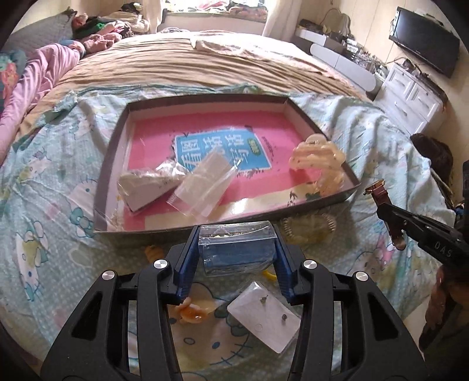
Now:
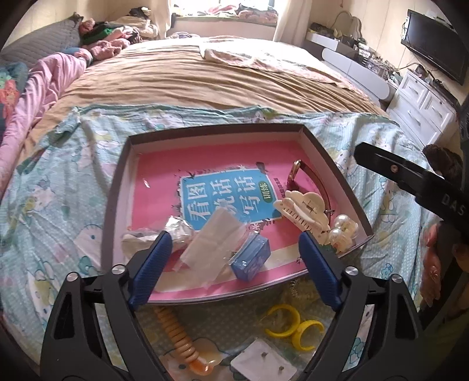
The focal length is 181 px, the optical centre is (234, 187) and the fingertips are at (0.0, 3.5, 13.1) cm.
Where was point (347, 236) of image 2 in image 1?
[334, 184]
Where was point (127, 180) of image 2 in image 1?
[125, 139]
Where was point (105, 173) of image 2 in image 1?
[104, 136]
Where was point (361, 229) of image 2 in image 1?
[348, 180]
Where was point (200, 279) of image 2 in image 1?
[194, 211]
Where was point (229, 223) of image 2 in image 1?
[222, 164]
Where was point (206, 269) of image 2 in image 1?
[200, 201]
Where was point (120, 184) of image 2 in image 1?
[118, 141]
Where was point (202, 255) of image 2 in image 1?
[196, 189]
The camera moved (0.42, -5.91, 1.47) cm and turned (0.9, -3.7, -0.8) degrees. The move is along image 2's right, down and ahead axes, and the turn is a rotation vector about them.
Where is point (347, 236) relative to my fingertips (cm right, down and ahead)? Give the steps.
Match in image 1: (334, 184)
Lens distortion: too large to triangulate
Depth ≈ 17.9 cm
Right of the camera ≈ 13.5 cm
Down from the camera ≈ 5.9 cm
Offset = (right, down, depth) - fingertips = (13.5, 5.9, 17.9) - (0.0, 3.5, 13.1) = (13.5, 2.4, 4.8) cm
Between the fingers? no
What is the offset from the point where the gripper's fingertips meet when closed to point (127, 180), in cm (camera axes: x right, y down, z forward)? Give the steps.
Match in image 1: (125, 139)
Lens distortion: too large to triangulate
Depth ≈ 22.0 cm
Right of the camera ≈ -14.7 cm
Down from the camera ≈ -0.9 cm
Offset = (right, down, depth) - fingertips = (-14.7, -0.9, 22.0) - (0.0, 3.5, 13.1) = (-14.7, -4.4, 8.9) cm
Between the fingers? no
